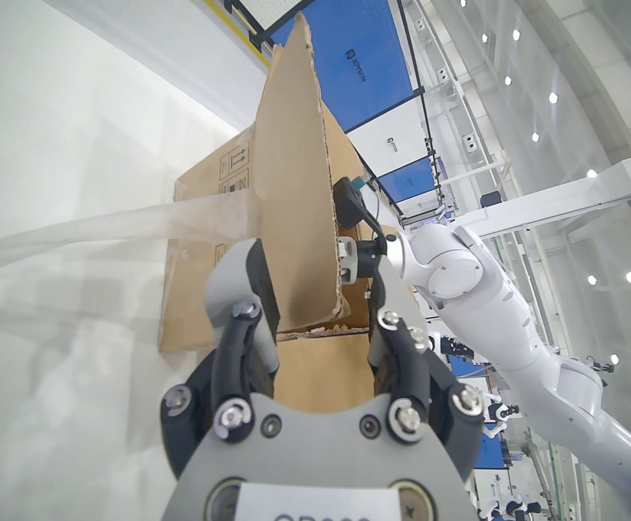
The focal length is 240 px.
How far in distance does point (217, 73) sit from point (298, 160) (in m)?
1.741

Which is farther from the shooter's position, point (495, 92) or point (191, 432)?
point (495, 92)

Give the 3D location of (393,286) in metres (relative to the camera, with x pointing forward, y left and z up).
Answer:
(0.105, -0.032, -0.012)

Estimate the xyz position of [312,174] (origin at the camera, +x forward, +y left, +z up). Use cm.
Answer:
(15.8, 0.6, 5.8)

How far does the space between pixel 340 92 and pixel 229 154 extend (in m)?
2.698

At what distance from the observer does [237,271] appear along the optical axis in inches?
3.86

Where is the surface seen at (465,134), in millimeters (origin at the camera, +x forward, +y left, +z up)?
(5579, -3489, 3063)

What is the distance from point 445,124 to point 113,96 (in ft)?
22.906

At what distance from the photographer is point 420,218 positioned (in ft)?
17.581

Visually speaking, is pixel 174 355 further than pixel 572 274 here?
No

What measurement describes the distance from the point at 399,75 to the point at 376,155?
46.42 inches

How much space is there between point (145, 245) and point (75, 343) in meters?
0.123

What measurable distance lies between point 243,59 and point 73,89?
6.308ft

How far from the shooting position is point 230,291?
0.308ft

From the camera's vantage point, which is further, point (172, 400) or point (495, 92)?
point (495, 92)

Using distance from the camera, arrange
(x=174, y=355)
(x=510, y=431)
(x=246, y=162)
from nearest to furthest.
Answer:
(x=246, y=162), (x=174, y=355), (x=510, y=431)

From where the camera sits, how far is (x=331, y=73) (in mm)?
2186

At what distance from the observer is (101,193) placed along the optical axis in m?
0.253

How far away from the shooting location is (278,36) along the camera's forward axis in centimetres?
182.6

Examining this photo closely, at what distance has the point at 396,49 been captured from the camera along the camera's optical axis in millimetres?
2035

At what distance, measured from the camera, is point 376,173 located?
3822mm

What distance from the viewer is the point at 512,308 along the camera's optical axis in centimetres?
31.8

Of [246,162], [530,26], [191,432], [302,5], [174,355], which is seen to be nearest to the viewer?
[191,432]
